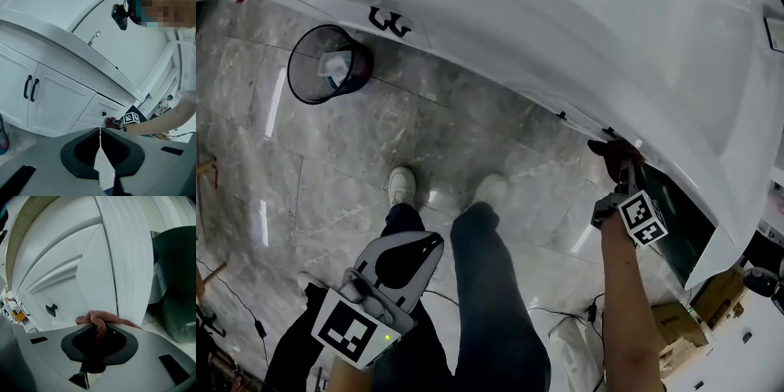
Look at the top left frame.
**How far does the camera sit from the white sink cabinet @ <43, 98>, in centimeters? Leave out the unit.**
27.5

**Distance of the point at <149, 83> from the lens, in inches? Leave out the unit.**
45.5

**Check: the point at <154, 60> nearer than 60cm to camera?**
Nope

